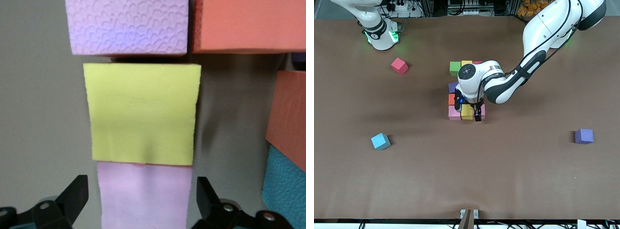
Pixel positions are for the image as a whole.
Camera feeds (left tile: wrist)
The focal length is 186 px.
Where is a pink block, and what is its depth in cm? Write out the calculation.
Position in the image: (143, 195)
Opposite edges: (100, 195), (189, 195)
Apparent size = 189 − 100 = 89 px
Actual size ≈ 5.9 cm
Depth = focal length × actual size ÷ apparent size = 186 × 5.9 ÷ 89 = 12.3 cm
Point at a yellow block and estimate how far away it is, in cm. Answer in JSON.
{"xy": [143, 114], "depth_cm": 10.4}
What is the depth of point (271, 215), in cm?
9.6
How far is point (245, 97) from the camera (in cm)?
15.4
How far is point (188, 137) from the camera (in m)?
0.107
